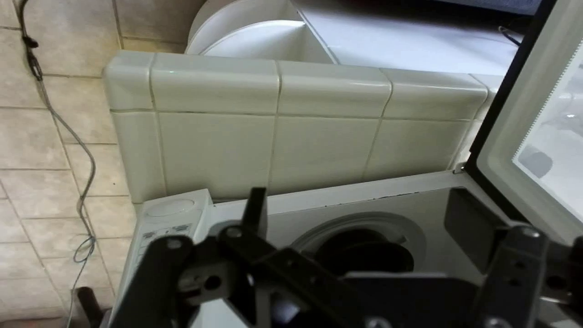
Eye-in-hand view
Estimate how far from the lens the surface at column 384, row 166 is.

about 54.2cm

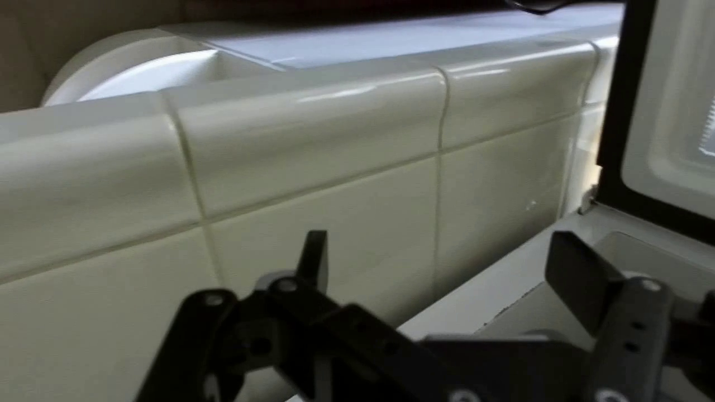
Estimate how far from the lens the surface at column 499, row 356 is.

about 9.1cm

